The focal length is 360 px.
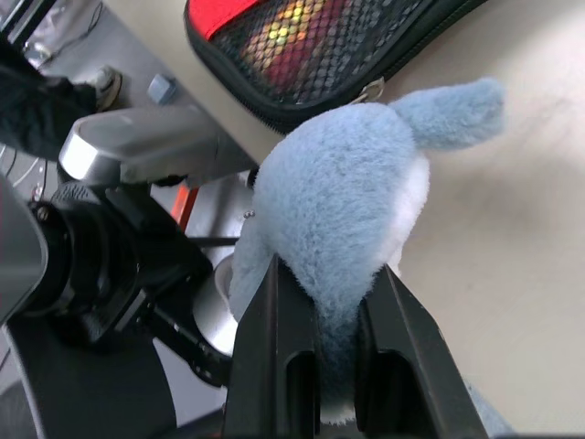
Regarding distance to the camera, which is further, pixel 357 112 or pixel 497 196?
pixel 497 196

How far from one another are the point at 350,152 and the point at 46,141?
1.040 meters

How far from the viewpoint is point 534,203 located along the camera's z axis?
151 millimetres

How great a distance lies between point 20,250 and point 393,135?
0.197 m

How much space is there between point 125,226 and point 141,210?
2.1 cm

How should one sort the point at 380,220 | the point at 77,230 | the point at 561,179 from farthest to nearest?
the point at 77,230 > the point at 561,179 > the point at 380,220

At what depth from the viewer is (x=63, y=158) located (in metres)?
0.360

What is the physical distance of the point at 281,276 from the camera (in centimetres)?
6.9

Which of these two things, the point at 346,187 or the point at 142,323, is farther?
the point at 142,323

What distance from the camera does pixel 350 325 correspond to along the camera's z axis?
67mm

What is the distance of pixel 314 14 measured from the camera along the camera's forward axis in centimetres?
15.5

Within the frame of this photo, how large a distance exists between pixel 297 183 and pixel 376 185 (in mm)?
16

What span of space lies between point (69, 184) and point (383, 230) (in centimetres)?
31.2

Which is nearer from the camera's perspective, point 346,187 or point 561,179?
point 346,187

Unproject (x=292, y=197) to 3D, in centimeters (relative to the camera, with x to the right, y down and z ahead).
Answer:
(0.1, -0.4, 7.4)

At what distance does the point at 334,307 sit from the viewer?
0.067m

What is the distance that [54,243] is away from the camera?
0.745 ft

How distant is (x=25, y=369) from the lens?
0.804 feet

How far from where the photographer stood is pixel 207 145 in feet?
1.503

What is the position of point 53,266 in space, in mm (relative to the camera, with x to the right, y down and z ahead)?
(-147, 30, 225)

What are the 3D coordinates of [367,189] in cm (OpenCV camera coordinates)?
(1.6, -0.6, 7.1)

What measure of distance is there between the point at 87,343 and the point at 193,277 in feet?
0.319

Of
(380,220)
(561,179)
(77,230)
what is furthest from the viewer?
(77,230)
